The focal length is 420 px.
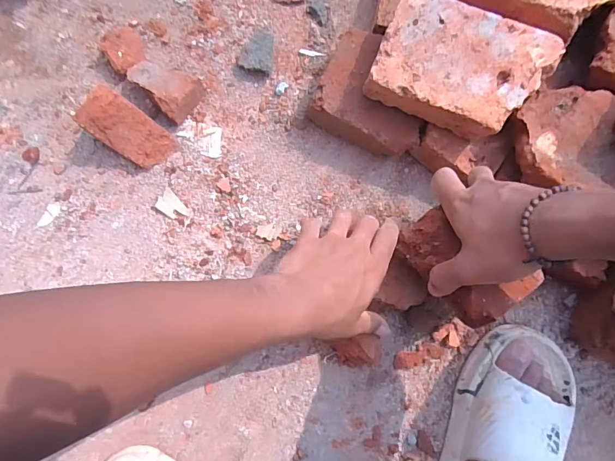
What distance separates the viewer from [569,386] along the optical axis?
448 millimetres

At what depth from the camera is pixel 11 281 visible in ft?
1.49

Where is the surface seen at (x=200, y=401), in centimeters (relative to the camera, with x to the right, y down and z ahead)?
(-11.6, 18.5, 45.7)

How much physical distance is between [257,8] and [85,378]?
450 mm

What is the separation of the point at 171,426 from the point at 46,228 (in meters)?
0.25

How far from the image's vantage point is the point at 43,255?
1.507 ft

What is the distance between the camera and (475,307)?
346 mm

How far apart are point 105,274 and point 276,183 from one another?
212mm

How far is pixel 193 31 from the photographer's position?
0.49 metres

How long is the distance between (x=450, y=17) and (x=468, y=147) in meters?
0.13

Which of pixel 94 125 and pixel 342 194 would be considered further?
pixel 342 194

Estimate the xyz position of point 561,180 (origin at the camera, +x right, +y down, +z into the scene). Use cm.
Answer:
(23.9, -4.8, 39.8)

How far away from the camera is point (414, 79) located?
0.40 m

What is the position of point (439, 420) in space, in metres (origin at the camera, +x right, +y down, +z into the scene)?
(0.146, 0.211, 0.467)

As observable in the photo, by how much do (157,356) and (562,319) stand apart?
451 millimetres

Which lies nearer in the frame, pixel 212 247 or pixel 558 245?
pixel 558 245

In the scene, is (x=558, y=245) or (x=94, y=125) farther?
(x=94, y=125)

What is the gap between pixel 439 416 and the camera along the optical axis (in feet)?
1.54

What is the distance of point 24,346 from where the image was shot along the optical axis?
0.579 feet

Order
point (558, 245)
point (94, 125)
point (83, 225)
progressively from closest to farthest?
1. point (558, 245)
2. point (94, 125)
3. point (83, 225)

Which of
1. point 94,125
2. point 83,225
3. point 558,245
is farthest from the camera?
point 83,225

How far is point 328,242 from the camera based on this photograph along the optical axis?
1.241ft

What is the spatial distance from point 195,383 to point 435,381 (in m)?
0.27
